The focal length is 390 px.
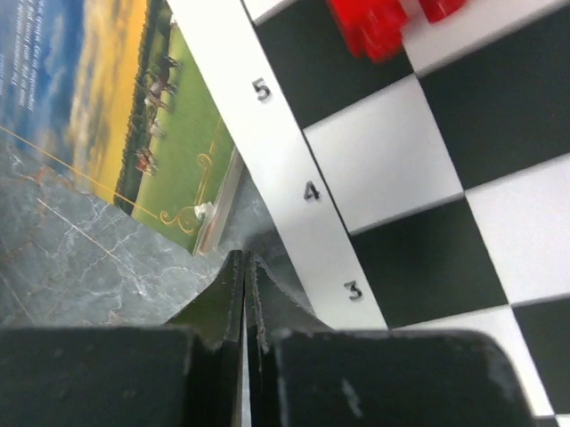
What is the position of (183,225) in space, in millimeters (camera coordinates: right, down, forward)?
(-40, 5, 147)

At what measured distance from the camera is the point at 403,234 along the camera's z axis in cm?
12.6

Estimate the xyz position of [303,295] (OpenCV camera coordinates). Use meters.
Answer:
(0.006, 0.031, 0.147)

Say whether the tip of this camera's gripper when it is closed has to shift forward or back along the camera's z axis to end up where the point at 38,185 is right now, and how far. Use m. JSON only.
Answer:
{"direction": "forward", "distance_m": 0.044}

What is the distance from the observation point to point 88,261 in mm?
190

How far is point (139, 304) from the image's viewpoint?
0.182 metres

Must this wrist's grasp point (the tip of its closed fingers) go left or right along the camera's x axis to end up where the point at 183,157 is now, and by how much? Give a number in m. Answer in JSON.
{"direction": "left", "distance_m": 0.023}

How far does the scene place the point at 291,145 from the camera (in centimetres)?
13.1

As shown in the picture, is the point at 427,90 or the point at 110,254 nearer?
the point at 427,90

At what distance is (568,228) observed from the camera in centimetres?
11.1

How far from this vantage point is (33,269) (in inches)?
8.25

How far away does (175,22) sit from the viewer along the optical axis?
133mm

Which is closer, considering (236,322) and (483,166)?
(236,322)

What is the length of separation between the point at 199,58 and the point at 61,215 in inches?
4.76

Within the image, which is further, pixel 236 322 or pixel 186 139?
pixel 186 139

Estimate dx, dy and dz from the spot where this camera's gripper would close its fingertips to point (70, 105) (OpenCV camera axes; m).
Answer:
(-0.078, -0.064, 0.011)

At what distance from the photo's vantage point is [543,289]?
116mm

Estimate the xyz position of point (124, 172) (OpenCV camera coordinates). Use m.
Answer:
(-0.067, -0.017, 0.155)

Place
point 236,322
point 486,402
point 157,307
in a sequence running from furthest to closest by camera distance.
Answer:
point 157,307 → point 236,322 → point 486,402

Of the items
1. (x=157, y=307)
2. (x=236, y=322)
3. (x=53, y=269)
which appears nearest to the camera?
(x=236, y=322)

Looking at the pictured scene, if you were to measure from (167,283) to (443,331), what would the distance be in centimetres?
15.4

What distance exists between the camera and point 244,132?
0.131m

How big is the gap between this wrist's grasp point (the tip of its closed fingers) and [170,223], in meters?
0.033

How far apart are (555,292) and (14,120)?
22.7 cm

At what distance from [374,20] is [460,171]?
0.054 meters

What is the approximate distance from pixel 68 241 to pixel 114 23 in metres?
0.112
